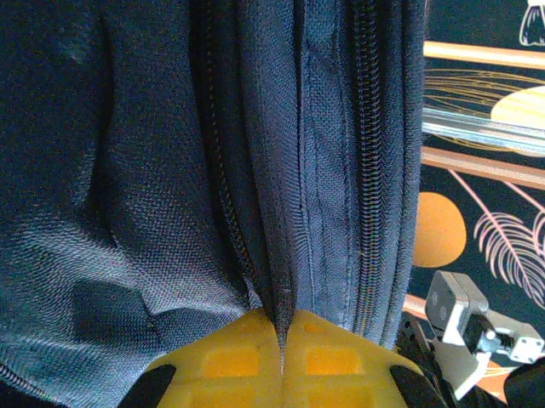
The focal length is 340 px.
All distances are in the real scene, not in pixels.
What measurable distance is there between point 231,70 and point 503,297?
86.0 centimetres

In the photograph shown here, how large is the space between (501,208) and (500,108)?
221 mm

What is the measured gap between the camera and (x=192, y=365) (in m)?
0.063

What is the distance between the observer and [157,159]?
0.077 meters

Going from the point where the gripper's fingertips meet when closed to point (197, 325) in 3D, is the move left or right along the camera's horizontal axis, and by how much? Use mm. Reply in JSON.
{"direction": "left", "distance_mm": 22}

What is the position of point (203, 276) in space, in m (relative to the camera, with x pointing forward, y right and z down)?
(0.089, -0.018, 0.019)

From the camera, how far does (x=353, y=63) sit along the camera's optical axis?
0.283 feet

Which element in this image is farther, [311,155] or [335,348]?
[311,155]

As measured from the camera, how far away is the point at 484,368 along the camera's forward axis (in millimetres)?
231

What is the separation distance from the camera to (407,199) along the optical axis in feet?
0.344

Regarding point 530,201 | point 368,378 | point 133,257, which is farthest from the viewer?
point 530,201

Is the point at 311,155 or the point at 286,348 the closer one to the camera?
the point at 286,348

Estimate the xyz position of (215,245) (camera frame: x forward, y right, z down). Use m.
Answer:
(0.088, -0.015, 0.010)

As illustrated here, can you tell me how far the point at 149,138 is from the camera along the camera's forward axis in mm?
76

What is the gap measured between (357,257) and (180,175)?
63mm

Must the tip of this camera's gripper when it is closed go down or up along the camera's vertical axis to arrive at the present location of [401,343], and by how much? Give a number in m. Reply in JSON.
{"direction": "down", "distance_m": 0.076}

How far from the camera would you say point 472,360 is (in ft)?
0.776

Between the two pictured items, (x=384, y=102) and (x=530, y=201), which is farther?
(x=530, y=201)

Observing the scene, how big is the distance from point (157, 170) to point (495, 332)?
24.2 centimetres

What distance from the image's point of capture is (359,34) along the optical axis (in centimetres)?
8.3

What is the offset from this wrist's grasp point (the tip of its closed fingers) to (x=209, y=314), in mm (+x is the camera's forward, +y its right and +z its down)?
(2, -19, -3)

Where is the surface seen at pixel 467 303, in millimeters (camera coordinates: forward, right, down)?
(228, 134, 67)

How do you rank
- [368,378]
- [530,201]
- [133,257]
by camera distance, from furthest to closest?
[530,201], [133,257], [368,378]

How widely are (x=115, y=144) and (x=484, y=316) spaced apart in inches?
9.92

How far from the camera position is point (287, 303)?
0.281 feet

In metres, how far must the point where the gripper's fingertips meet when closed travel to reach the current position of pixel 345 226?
0.038

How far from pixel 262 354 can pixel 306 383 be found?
1.3cm
